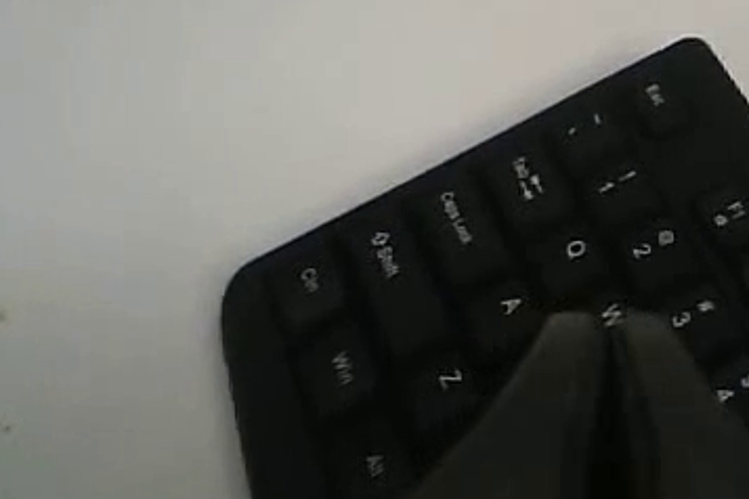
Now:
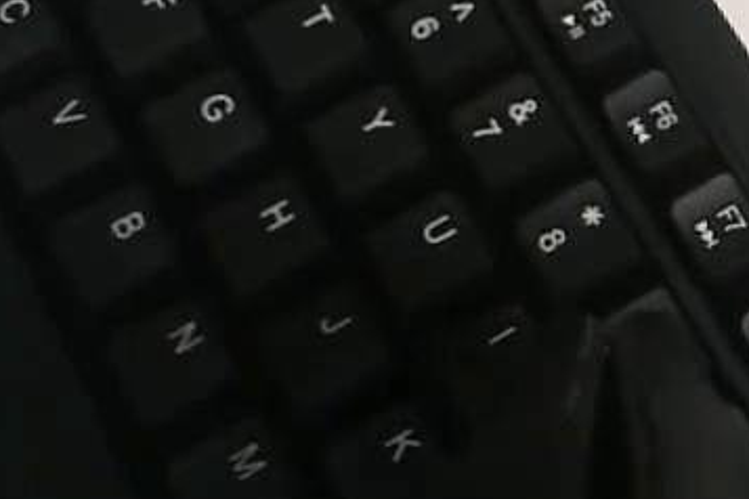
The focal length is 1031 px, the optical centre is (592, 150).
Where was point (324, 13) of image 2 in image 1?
out of view
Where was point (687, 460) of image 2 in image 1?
on the gripper
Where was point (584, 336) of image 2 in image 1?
on the gripper
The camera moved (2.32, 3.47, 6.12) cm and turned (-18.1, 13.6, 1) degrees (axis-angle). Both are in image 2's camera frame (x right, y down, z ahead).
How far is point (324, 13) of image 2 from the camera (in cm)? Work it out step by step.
Match in image 1: out of view, so can't triangulate
Estimated depth ≈ 15.8 cm
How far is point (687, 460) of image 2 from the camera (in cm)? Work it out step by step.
Match in image 1: it moves with the camera, so can't triangulate
Estimated depth ≈ 8.3 cm
